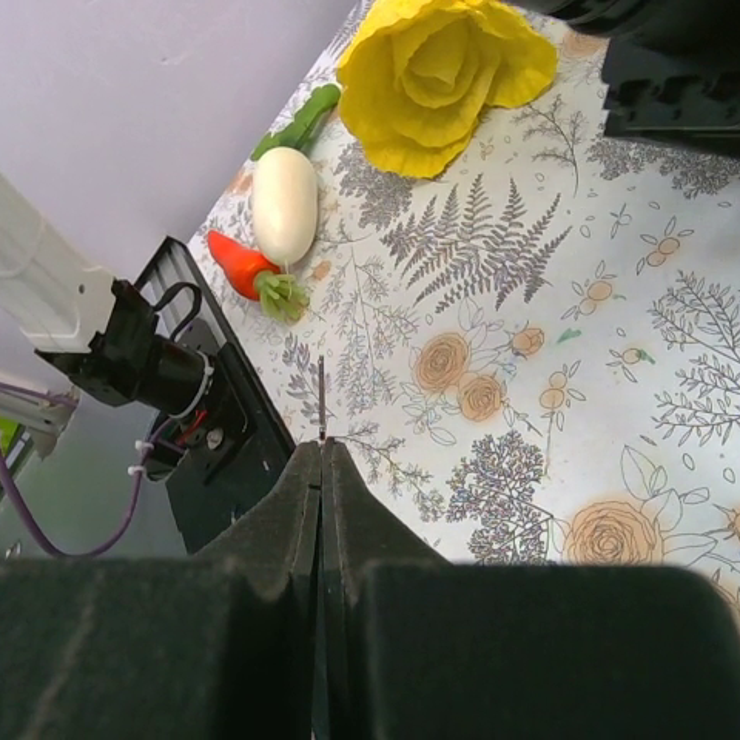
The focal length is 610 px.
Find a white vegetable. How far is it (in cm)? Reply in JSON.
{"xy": [285, 181], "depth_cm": 51.5}
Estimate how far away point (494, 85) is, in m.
0.421
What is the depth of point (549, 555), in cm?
27.2
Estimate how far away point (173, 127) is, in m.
0.719
